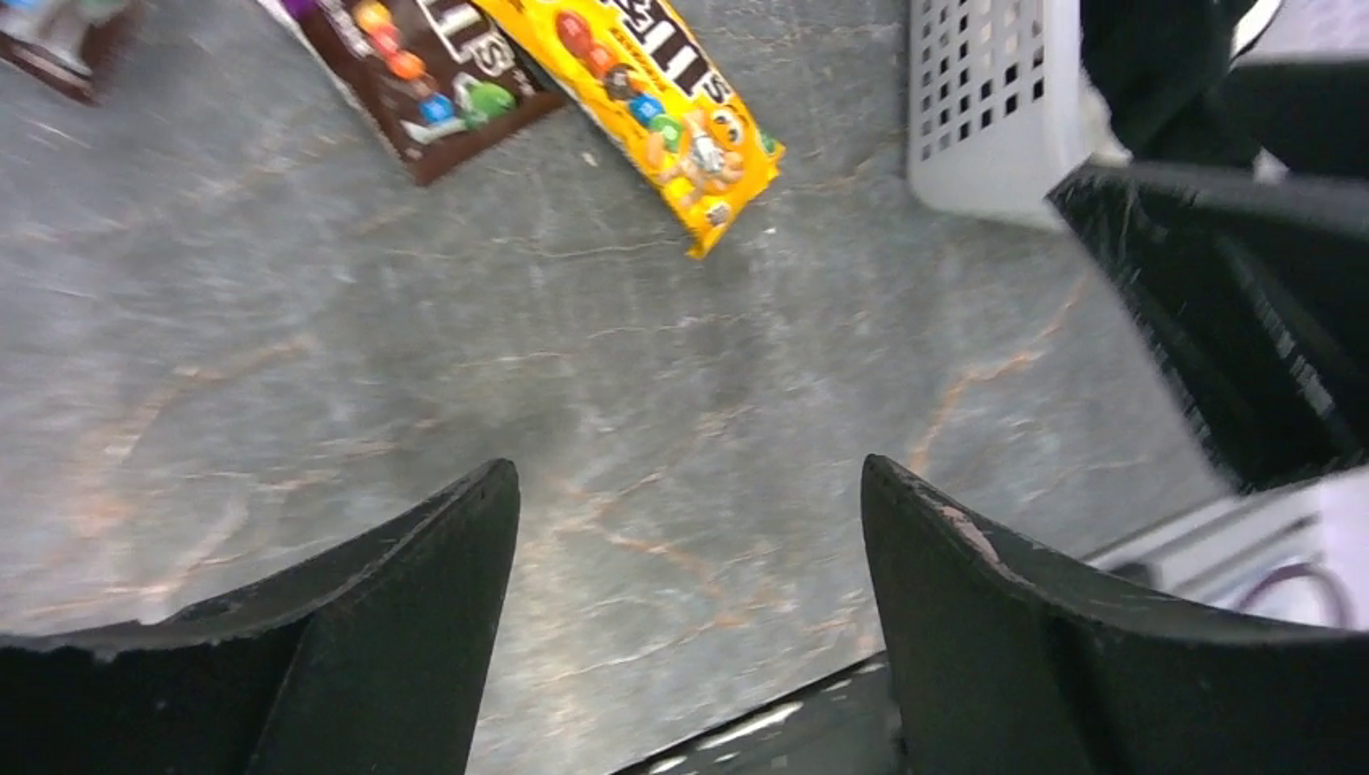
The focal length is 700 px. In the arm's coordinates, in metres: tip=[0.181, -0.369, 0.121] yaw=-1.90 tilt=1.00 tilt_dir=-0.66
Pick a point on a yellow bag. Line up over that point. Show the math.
Yellow bag: pixel (638, 97)
Going straight down, the gripper lands at: (551, 452)
Offset right in the picture ~ 0.020 m
Offset up in the picture ~ 0.118 m
Picture right, in the arm's axes = (cos(yaw), sin(yaw)) = (cos(-1.90), sin(-1.90)) = (-0.323, -0.946)
Picture up, in the arm's axes = (-sin(yaw), cos(yaw)) = (0.946, -0.323)
Move = offset right * picture right + offset up * picture up = 0.020 * (-0.323, -0.946) + 0.118 * (0.946, -0.323) = (0.105, -0.057) m
Target = tip + move = (0.181, -0.369) + (0.105, -0.057) = (0.286, -0.426) m
Length of the move = sqrt(0.105**2 + (-0.057)**2) = 0.119 m
Lined up before the move (within 0.02 m)? 0.119 >= 0.02, so no
